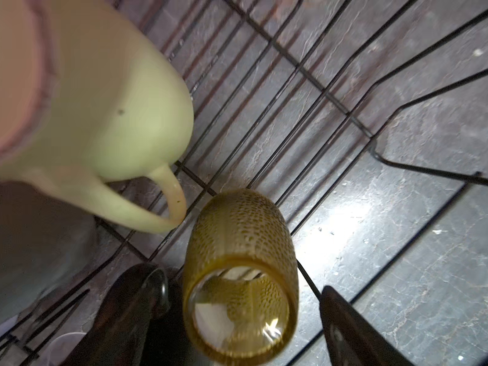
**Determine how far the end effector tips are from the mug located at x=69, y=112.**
about 91 mm

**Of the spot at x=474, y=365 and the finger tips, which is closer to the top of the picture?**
the finger tips

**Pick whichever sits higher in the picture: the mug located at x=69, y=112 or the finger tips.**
the mug located at x=69, y=112

